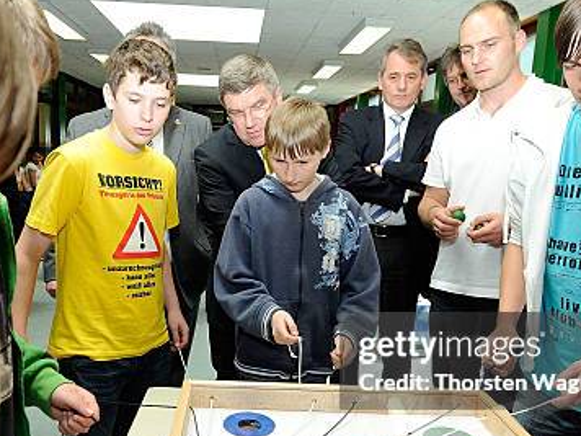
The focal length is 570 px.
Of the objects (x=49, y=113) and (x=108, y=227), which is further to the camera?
(x=49, y=113)

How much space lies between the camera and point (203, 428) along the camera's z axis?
3.28 ft

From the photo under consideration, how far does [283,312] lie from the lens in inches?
59.1

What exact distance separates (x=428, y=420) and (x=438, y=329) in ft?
2.23

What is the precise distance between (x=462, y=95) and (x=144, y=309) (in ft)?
6.83

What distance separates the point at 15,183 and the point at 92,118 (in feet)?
7.01

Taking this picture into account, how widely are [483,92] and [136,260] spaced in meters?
1.43

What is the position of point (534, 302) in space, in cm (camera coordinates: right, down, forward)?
(58, 21, 141)

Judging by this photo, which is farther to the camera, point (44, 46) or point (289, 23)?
point (289, 23)

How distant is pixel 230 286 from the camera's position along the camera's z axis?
1658mm

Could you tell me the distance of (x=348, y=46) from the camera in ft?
27.4

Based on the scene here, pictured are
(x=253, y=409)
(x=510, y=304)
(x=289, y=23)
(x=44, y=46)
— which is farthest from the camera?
(x=289, y=23)

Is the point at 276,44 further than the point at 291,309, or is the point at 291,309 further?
the point at 276,44

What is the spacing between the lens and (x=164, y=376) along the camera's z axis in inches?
69.6

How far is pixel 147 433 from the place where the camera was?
1193 millimetres

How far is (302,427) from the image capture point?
1.05 m

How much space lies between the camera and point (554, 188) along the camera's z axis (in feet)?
4.60

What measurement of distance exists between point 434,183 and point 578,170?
882 mm

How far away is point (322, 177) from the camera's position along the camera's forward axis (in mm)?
1788

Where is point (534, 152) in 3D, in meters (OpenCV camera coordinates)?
(0.61, -0.16, 1.50)

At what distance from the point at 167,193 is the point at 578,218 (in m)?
1.13

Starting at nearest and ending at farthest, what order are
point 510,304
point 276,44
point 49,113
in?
point 510,304 → point 276,44 → point 49,113

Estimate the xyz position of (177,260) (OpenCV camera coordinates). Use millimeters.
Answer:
(-414, 155, 2052)
